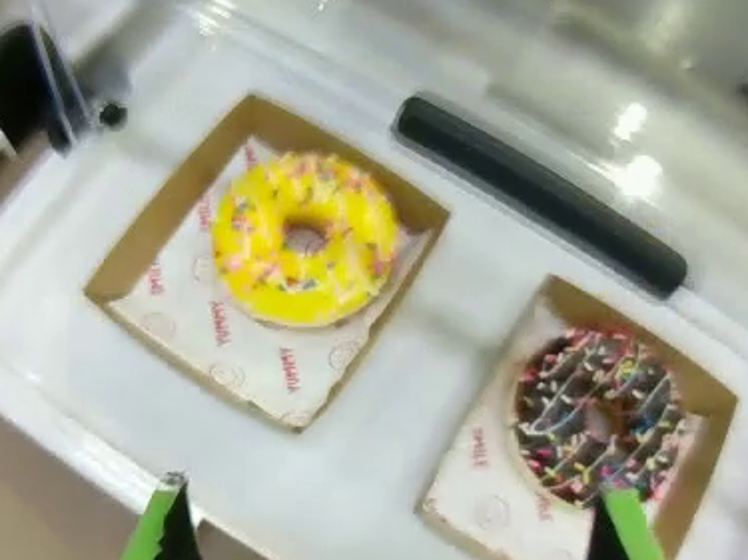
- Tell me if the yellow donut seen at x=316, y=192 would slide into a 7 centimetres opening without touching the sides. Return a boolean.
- False
